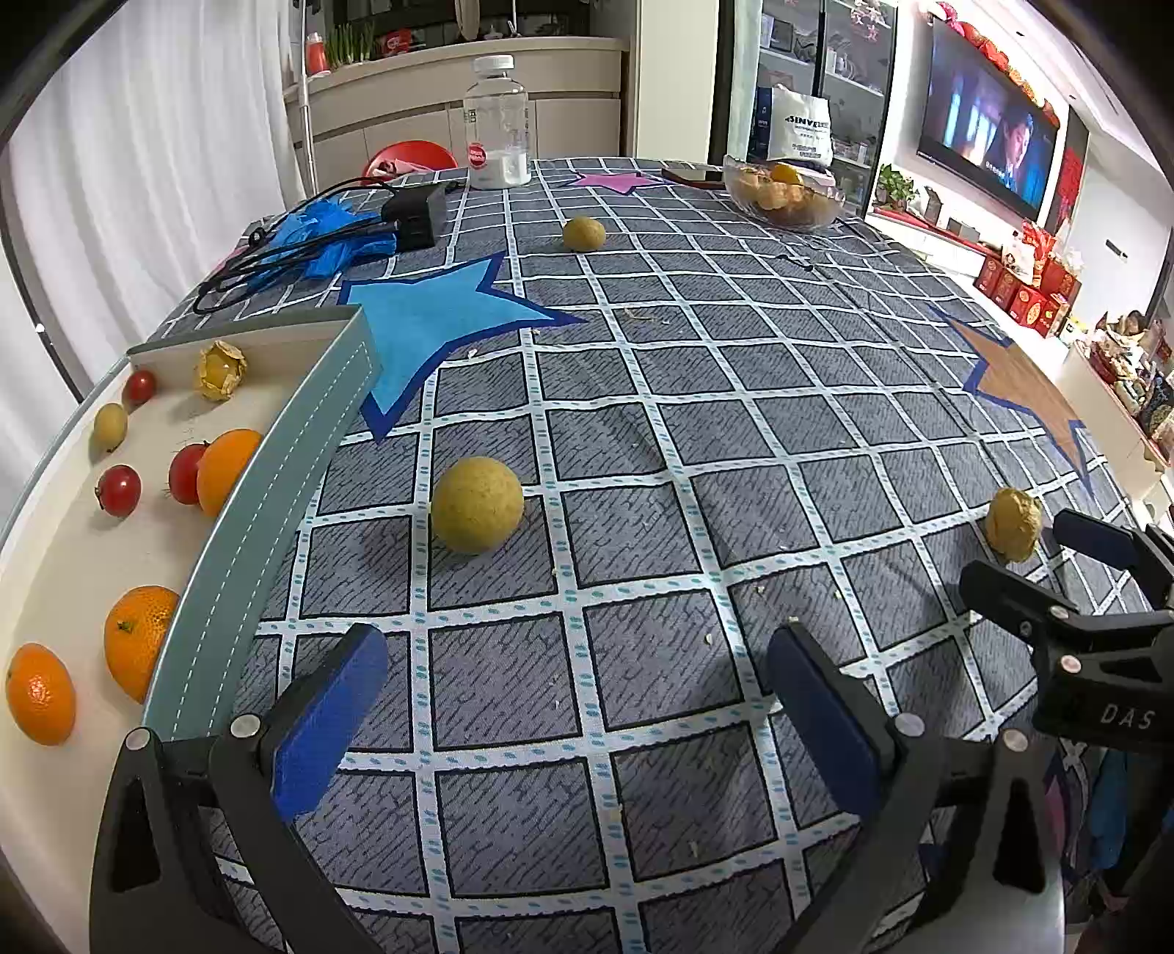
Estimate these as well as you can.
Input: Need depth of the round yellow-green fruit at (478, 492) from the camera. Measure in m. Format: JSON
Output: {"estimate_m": 0.117}
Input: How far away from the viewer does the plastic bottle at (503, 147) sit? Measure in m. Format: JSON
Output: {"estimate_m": 0.355}
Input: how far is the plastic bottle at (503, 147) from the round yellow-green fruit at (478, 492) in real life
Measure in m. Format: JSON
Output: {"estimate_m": 0.437}
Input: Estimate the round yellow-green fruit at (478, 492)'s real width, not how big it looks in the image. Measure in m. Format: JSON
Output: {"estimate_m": 0.025}
